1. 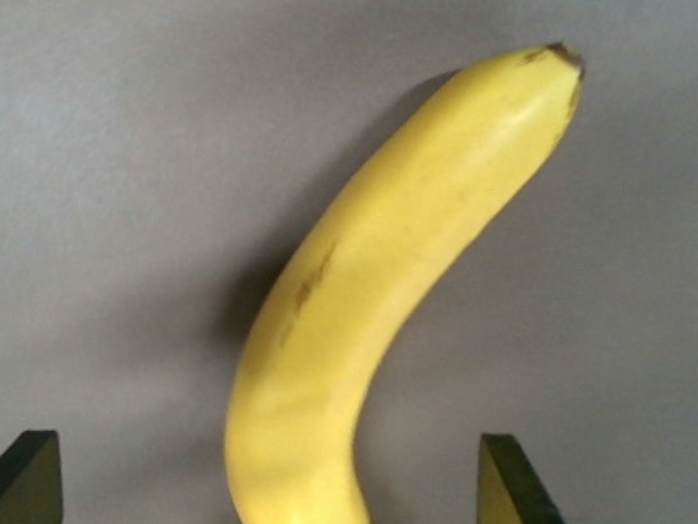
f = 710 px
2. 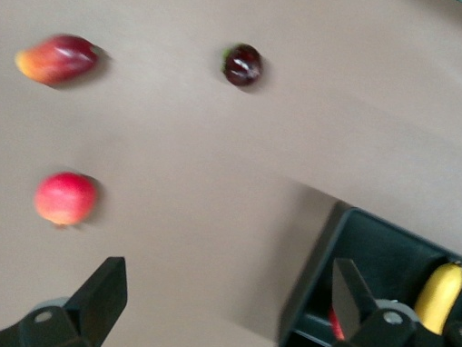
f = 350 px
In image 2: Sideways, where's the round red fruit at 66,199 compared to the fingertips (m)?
0.259 m to the left
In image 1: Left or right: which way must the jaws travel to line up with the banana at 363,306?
Right
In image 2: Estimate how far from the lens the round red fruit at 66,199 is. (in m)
About 0.509 m
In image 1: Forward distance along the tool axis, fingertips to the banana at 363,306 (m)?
About 0.038 m
